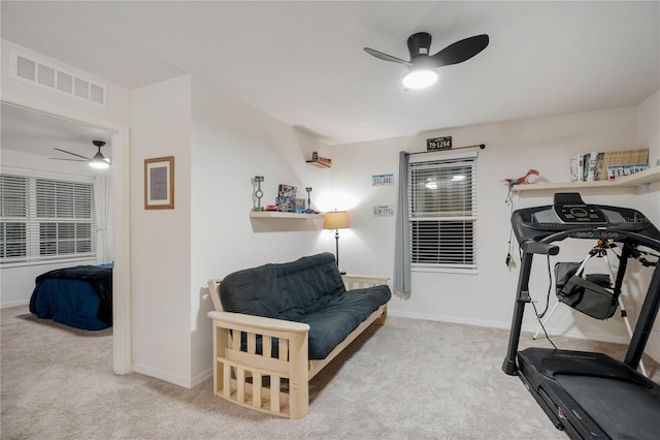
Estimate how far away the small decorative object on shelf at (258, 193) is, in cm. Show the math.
Edges: (258, 175), (258, 210)
Physical size ~ 35.0 cm
Size in pixels = 210 - 175 = 35 px
Focal length ~ 310 px
Depth = focal length * physical size / size in pixels = 310 * 35.0 / 35 = 310.0 cm
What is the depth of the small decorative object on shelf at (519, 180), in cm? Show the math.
Edges: (506, 185), (539, 173)
Physical size ~ 39.0 cm
Size in pixels = sqrt((539 - 506)**2 + (185 - 173)**2) = 35 px
Depth = focal length * physical size / size in pixels = 310 * 39.0 / 35 = 345.4 cm
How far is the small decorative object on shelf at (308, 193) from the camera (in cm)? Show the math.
Edges: (308, 186), (308, 209)
Physical size ~ 29.0 cm
Size in pixels = 209 - 186 = 23 px
Depth = focal length * physical size / size in pixels = 310 * 29.0 / 23 = 390.9 cm
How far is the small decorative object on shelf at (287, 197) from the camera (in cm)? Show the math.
Edges: (285, 184), (285, 211)
Physical size ~ 30.7 cm
Size in pixels = 211 - 184 = 27 px
Depth = focal length * physical size / size in pixels = 310 * 30.7 / 27 = 352.5 cm
